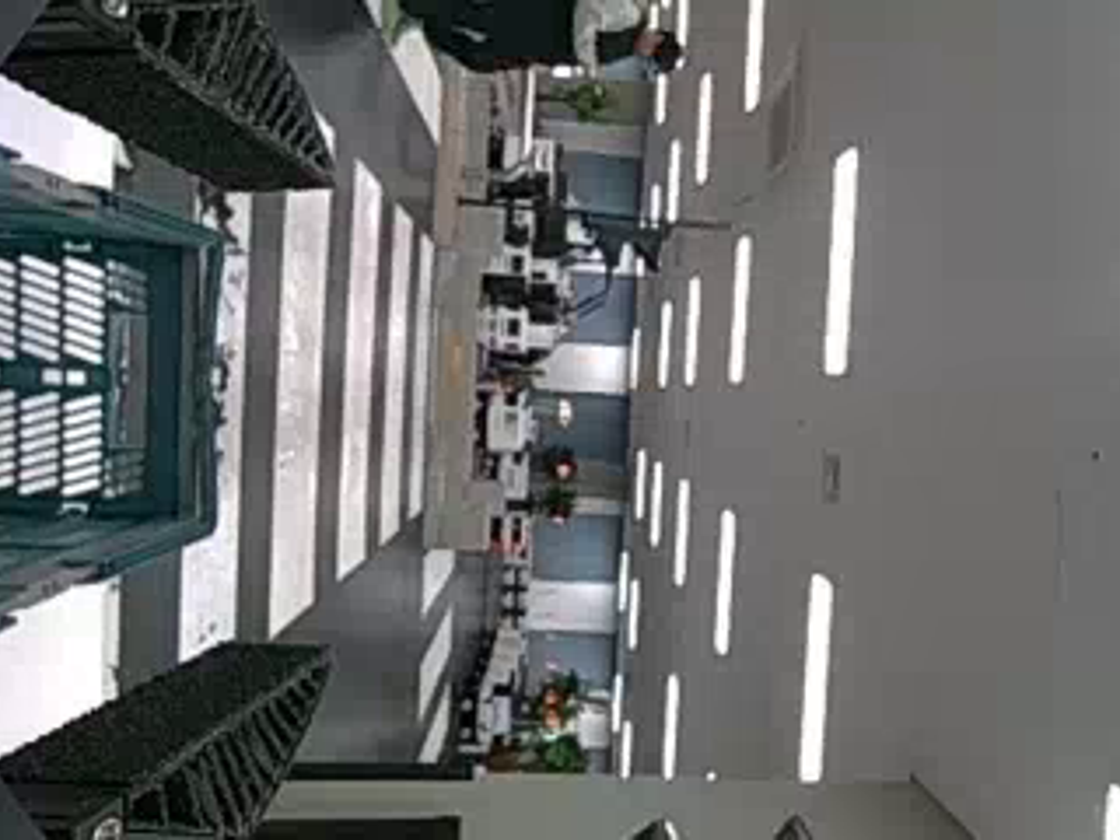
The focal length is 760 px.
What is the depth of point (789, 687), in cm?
486.8
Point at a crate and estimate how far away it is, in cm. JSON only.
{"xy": [103, 271], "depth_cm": 48.5}
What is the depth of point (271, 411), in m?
2.971
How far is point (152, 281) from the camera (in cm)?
48.7
